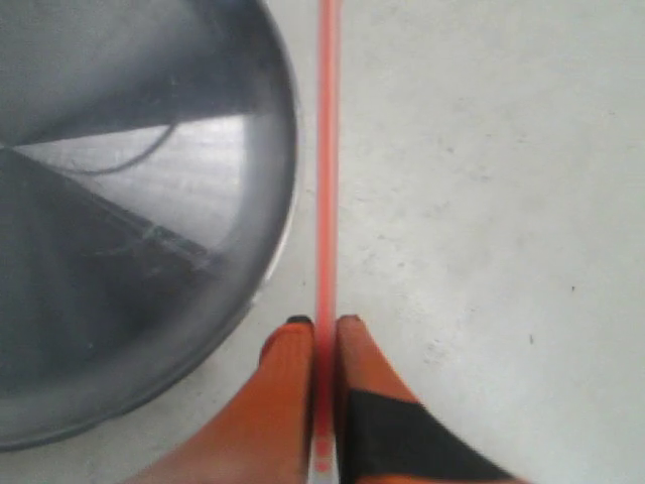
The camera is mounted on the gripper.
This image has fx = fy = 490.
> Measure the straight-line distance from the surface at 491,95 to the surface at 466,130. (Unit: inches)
About 0.9 in.
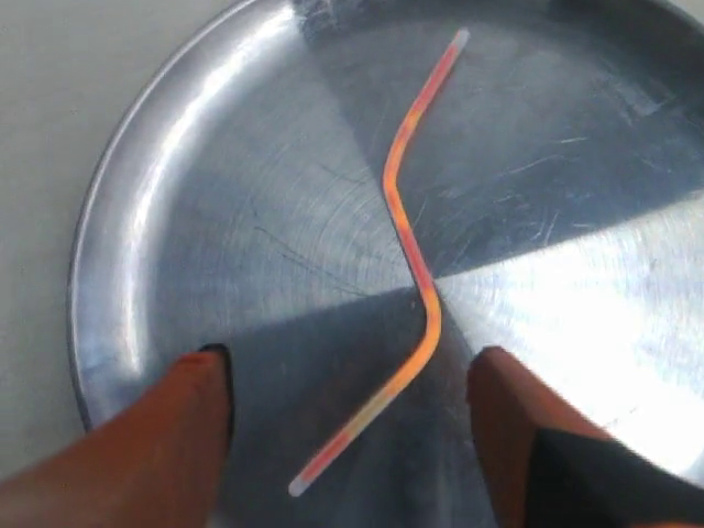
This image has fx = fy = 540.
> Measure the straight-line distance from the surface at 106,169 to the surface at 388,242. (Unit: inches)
About 4.2 in.
